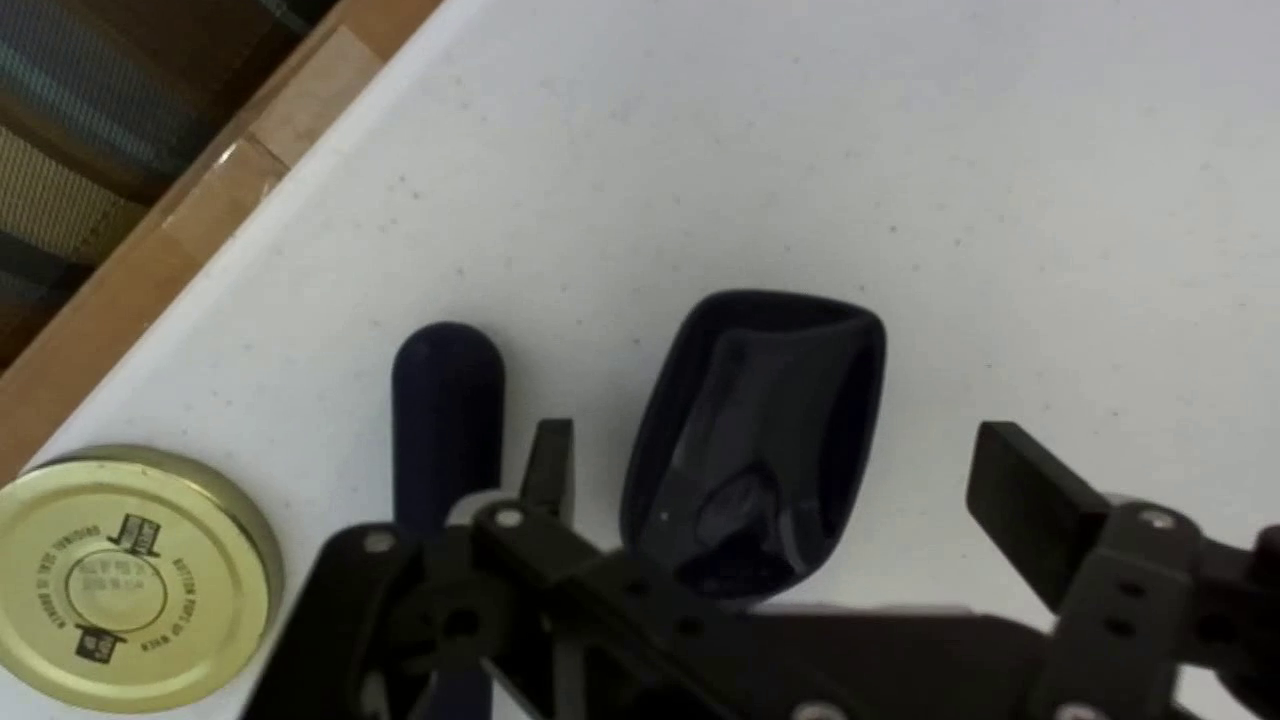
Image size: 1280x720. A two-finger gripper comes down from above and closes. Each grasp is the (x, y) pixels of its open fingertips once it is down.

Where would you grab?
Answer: [[600, 384], [880, 463]]

